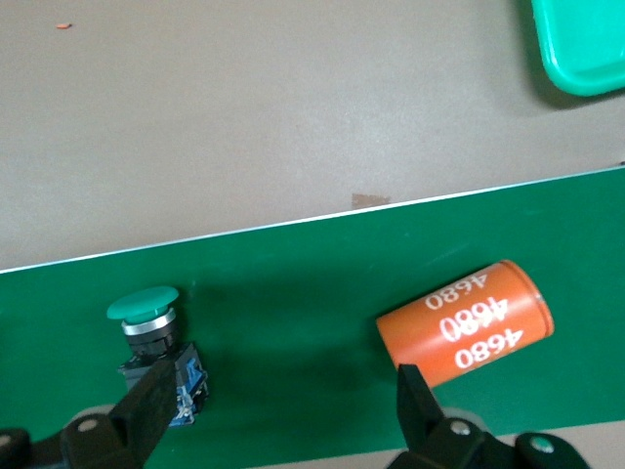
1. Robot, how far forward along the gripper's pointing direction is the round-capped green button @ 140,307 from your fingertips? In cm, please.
5.4 centimetres from the fingertips.
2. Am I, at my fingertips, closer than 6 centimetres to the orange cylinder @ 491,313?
no
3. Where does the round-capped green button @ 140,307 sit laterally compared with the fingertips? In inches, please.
About 3.5 inches left.
